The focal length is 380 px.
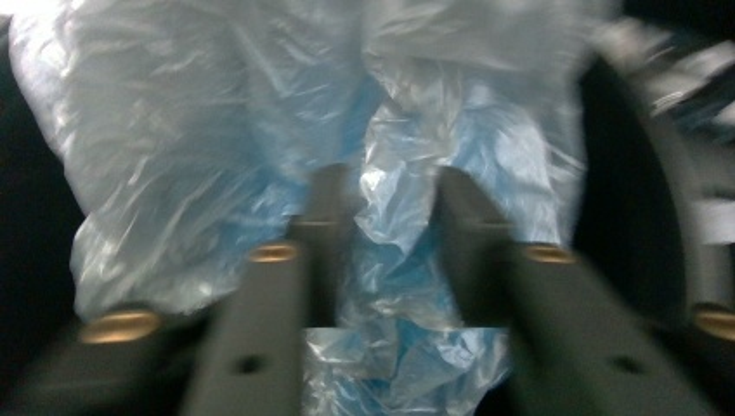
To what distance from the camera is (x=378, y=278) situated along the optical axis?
111mm

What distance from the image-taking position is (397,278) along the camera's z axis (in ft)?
0.365

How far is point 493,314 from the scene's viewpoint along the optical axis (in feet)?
0.278

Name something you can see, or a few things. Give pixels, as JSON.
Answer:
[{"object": "bag", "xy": [174, 130]}]

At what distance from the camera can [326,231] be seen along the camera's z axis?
3.41 inches

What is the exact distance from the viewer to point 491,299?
84 mm

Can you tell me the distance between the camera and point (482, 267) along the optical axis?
0.083 meters

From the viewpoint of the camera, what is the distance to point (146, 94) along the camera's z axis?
14.2 centimetres
